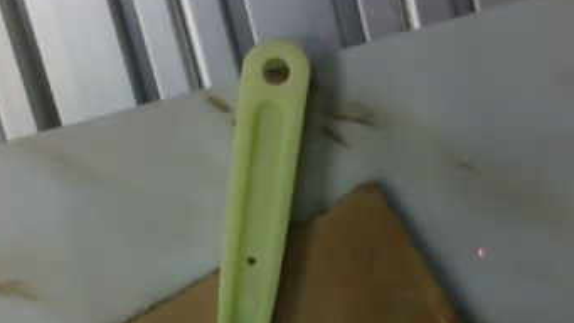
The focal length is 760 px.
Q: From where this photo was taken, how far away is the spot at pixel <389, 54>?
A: Depth: 11.2 in.
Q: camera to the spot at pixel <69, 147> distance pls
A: 11.3 in or so.
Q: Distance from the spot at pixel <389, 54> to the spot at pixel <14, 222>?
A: About 6.2 in.
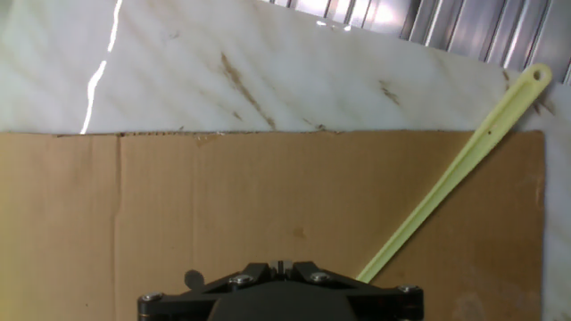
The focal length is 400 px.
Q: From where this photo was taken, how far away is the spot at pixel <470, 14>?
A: Depth: 15.8 in.
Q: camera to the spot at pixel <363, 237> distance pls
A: 16.1 in or so.
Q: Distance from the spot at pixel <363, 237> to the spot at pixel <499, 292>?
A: About 5.6 in.
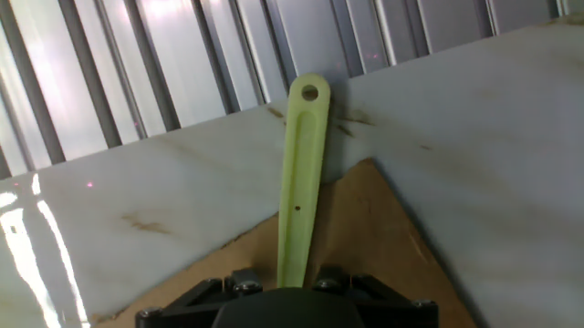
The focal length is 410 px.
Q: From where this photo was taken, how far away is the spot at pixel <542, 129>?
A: Depth: 9.8 in.
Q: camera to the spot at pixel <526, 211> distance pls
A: 10.1 in or so.
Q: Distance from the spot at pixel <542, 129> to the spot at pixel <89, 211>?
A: About 11.4 in.
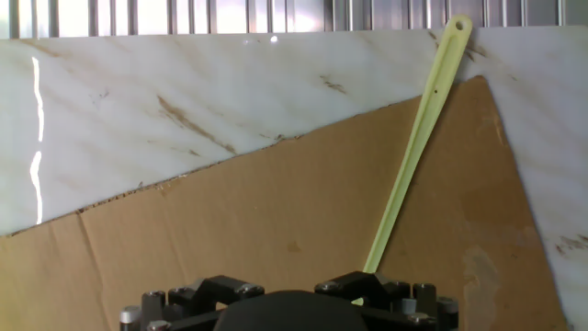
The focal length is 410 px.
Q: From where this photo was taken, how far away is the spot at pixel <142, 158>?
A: Depth: 16.5 in.
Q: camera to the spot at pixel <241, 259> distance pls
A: 16.3 in or so.
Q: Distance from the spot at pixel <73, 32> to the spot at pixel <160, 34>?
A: About 3.4 in.
